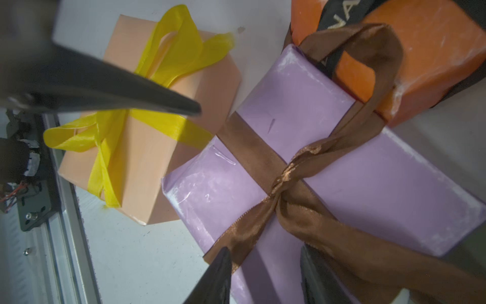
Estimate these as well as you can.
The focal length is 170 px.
Which border of the frame, right or left, lies furthest from the yellow bow seen at (97, 130)?
(a) right (b) left
-> a
Considering only the brown ribbon seen at (375, 281) and the yellow bow seen at (97, 130), is the yellow bow seen at (97, 130) in the foreground or the background?
(a) the background (b) the foreground
-> a
In the camera image, which way should you move to go from the yellow bow seen at (97, 130) toward the brown ribbon seen at (375, 281), left or right?
(a) left (b) right
-> b
Which direction should the yellow bow seen at (97, 130) be pushed, toward the camera or away from the camera, so it ends up the same distance from the lens as the brown ribbon seen at (375, 281)?
(a) away from the camera (b) toward the camera
-> b
